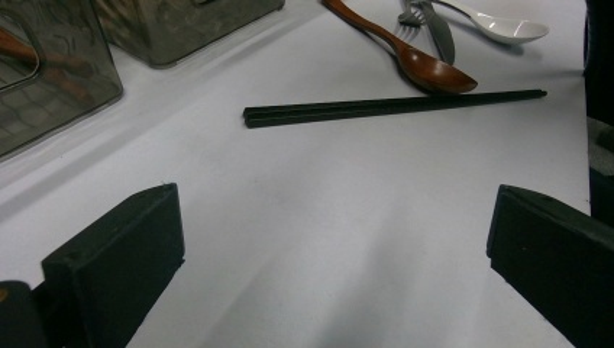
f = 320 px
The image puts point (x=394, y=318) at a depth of 0.130m.
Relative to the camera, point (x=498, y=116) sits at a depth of 0.231m.
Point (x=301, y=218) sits 0.154m from the camera.
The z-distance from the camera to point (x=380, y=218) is 0.161m.
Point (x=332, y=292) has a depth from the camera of 0.134m.
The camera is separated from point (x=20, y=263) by 0.123m.
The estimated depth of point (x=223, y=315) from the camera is 0.122m.
